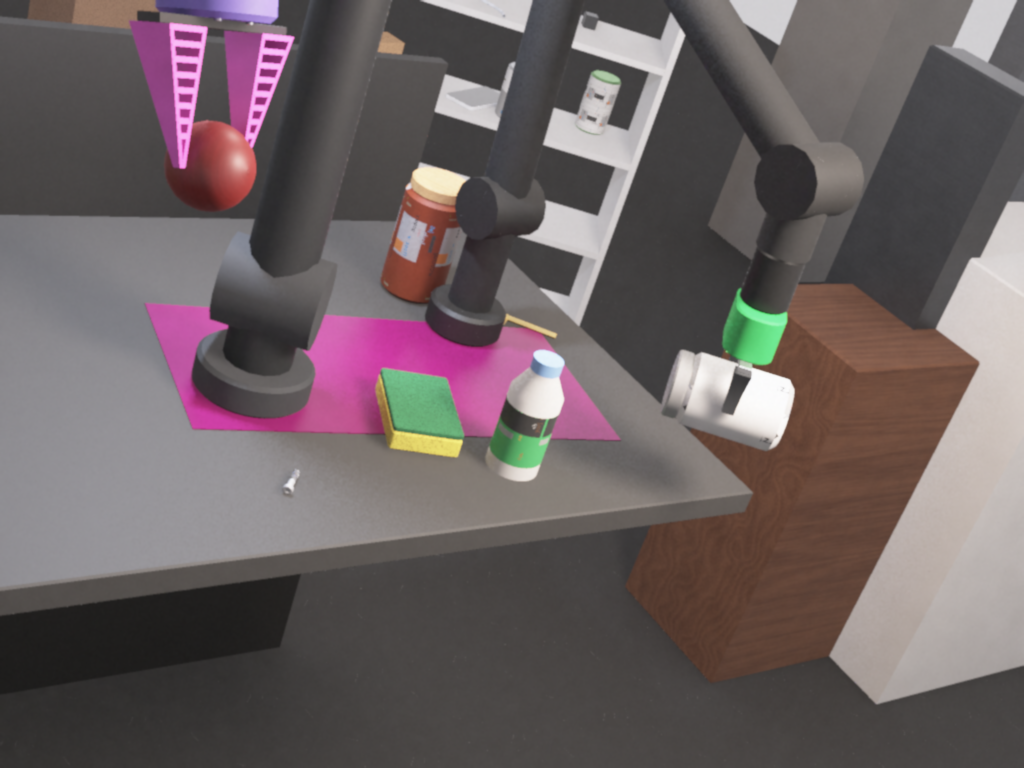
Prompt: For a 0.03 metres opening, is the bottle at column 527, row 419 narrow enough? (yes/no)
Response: no

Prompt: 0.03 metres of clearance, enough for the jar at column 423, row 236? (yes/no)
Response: no

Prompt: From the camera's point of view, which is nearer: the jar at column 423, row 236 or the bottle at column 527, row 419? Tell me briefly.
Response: Should be the bottle.

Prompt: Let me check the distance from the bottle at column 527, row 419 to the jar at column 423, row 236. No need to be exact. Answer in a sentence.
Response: My estimate is 0.3 metres.

